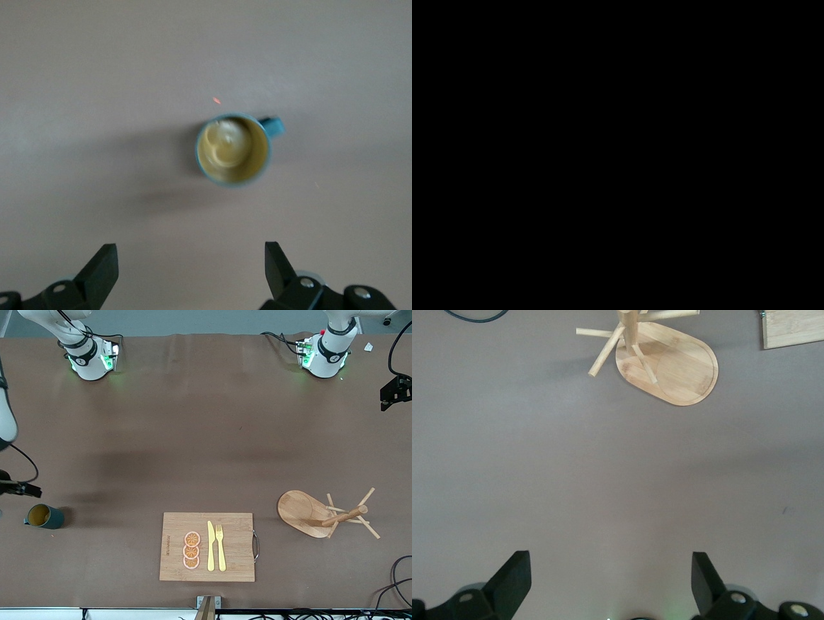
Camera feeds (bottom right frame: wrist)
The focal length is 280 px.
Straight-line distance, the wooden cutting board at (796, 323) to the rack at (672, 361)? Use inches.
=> About 9.8in.
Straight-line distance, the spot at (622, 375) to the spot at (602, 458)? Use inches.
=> About 7.4in.
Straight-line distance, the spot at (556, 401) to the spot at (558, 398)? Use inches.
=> About 0.4in.
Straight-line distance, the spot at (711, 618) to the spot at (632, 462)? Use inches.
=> About 21.3in.
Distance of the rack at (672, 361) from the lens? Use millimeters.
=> That's 564mm.
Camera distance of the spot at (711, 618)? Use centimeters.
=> Somewhere near 8.8cm.
